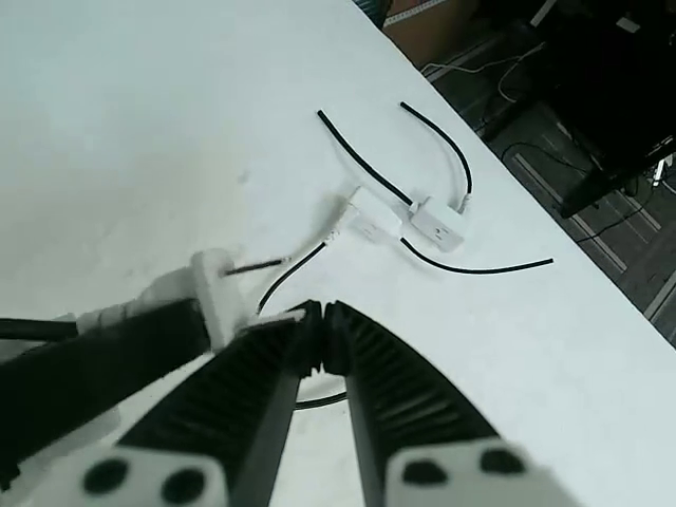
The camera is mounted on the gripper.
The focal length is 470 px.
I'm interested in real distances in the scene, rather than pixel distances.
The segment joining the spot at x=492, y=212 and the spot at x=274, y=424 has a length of 40 cm.
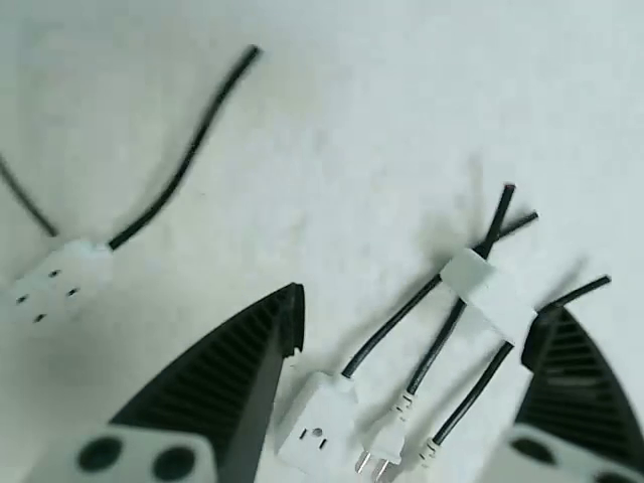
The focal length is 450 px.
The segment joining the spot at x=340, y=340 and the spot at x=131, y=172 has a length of 14 cm.
